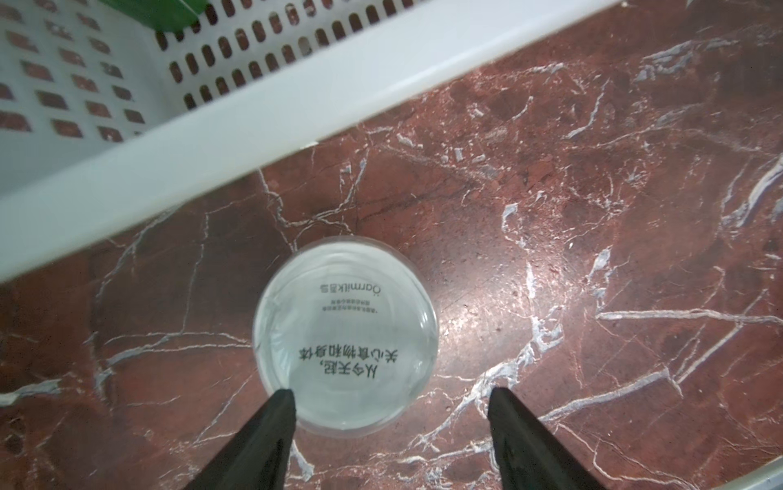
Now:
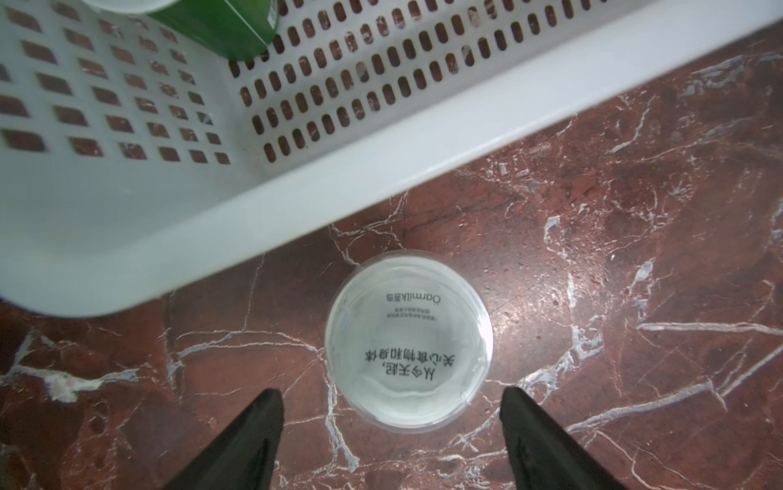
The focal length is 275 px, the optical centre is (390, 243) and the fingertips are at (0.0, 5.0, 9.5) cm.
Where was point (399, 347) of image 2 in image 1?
[337, 343]
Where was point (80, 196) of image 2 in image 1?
out of view
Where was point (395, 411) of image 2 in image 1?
[336, 413]
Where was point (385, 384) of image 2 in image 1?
[324, 385]
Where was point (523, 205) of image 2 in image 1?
[480, 192]
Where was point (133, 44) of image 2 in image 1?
[25, 2]
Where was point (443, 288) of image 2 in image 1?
[384, 277]
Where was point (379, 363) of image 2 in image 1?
[316, 362]
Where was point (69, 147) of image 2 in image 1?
out of view
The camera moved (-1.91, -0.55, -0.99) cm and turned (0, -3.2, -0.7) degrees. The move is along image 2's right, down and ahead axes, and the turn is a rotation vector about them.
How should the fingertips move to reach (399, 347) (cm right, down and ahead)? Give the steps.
Match in image 1: (337, 343)
Lens distortion: small
With the camera's turn undone = (337, 343) rotated by (0, 3.2, 0.7) degrees = (352, 342)
Shift in x = 352 - 399 = -47 px
Pixels from centre = 352 - 390 = -38 px
Depth = (focal length * move right - pixels from centre * move ahead) / shift = (275 * (-1.91) - (-38) * (-0.99)) / (-47) = (-525.25 - 37.62) / (-47) = -562.87 / (-47) = 12.0 cm
Right of the camera ~ 0.4 cm
Down from the camera ~ 4.2 cm
Offset = (right, down, depth) - fingertips = (0.4, 4.2, 12.0) - (0.0, 5.0, 9.5) = (0.4, -0.8, 2.5) cm
If I closed now, would that point be between the fingertips? no
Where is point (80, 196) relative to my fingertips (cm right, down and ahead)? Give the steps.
Match in image 1: out of view, so can't triangulate
Depth ~ 8.8 cm
Right of the camera = (x - centre x) * depth / focal length = (80 - 390) * 8.8 / 275 = -9.9 cm
Down from the camera = (y - centre y) * depth / focal length = (196 - 243) * 8.8 / 275 = -1.5 cm
Offset = (right, down, depth) - fingertips = (-9.9, -1.5, 8.8) - (0.0, 5.0, 9.5) = (-9.9, -6.5, -0.7) cm
If I closed now, would that point be between the fingertips? no
